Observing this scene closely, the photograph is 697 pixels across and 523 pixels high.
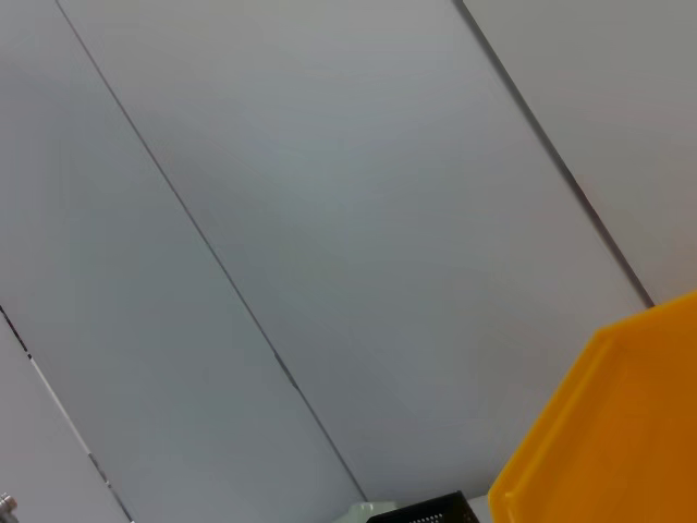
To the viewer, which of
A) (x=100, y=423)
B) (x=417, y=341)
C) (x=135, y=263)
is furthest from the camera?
(x=100, y=423)

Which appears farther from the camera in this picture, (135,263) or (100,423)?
(100,423)

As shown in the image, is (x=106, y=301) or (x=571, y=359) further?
(x=106, y=301)

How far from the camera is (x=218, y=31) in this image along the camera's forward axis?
2.021ft

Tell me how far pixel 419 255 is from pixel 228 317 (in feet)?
0.89

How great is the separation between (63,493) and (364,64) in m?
0.74

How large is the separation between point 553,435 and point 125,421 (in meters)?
0.73

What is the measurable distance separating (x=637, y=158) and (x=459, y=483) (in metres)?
0.36

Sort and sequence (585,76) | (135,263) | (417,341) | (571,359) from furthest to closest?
(135,263) > (417,341) > (571,359) > (585,76)

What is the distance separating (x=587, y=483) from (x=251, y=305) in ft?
1.52

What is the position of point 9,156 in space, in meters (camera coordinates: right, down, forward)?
(-0.443, -0.137, 0.851)

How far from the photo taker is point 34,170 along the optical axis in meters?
0.83

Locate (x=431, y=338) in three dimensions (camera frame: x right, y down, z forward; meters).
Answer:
(0.070, 0.069, 0.608)

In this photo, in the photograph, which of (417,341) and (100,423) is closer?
(417,341)

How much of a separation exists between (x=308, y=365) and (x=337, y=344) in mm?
52

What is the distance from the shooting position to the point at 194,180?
0.70m

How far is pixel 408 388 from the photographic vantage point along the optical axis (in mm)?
645

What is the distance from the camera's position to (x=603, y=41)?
44.2 cm

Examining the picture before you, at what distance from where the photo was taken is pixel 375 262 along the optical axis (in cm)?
61.3

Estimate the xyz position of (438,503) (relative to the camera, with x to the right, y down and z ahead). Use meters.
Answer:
(0.044, 0.129, 0.355)

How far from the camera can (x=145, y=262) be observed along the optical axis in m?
0.79

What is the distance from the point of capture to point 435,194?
1.815 feet

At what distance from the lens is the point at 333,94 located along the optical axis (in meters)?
0.57
